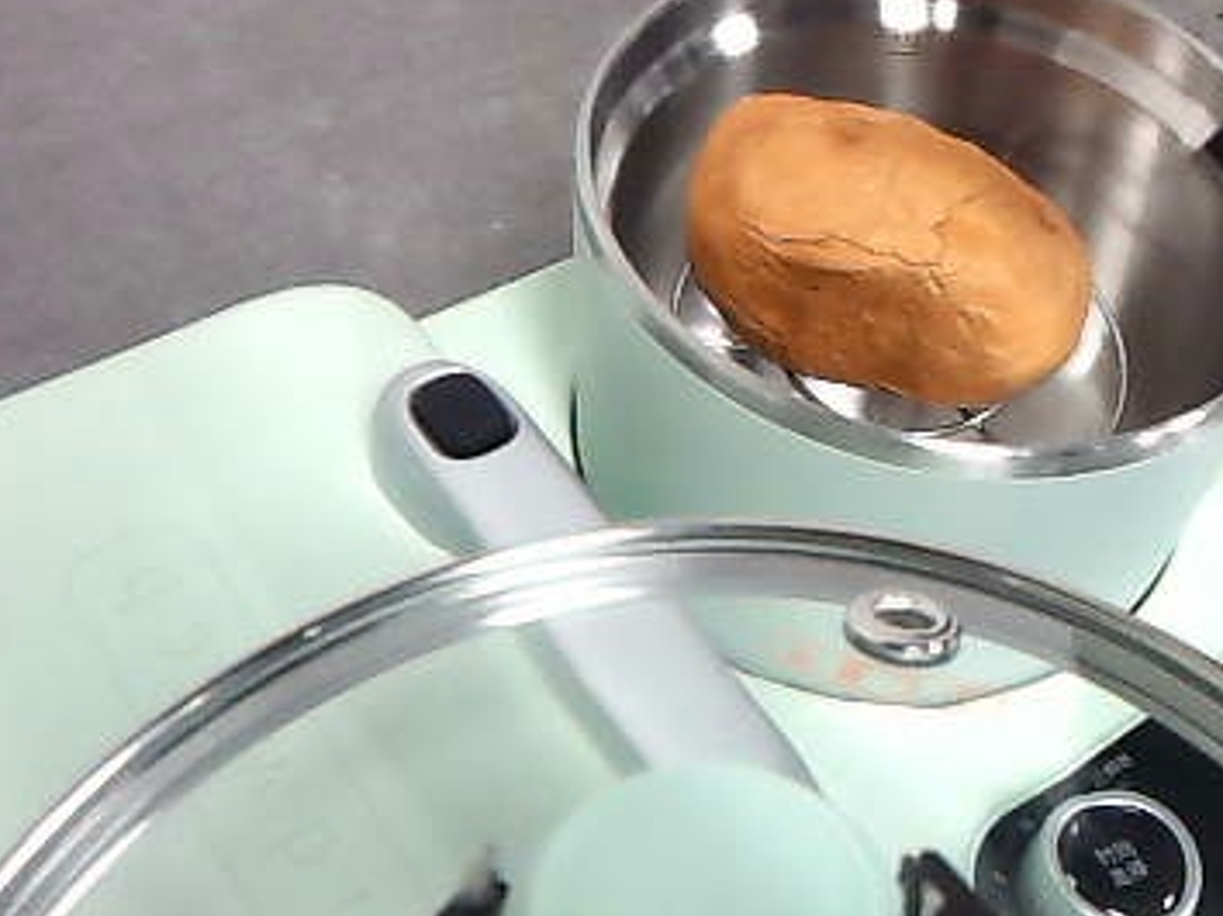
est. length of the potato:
0.093 m
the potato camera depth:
0.328 m
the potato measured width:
0.061 m
